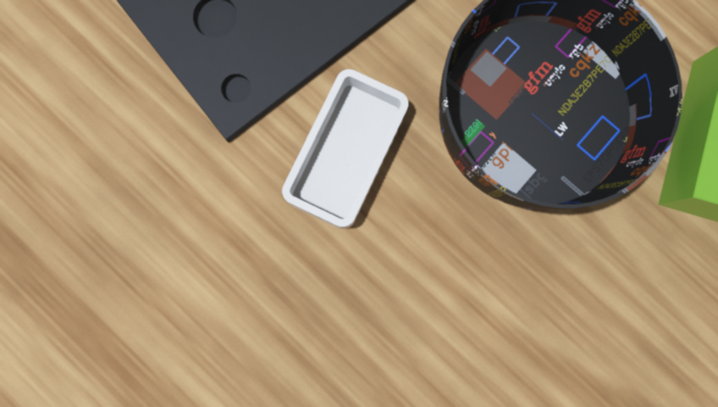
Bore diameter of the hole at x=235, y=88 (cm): 1.7
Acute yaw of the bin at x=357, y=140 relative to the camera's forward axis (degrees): 21
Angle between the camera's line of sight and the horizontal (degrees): 84
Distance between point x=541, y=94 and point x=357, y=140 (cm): 11.0
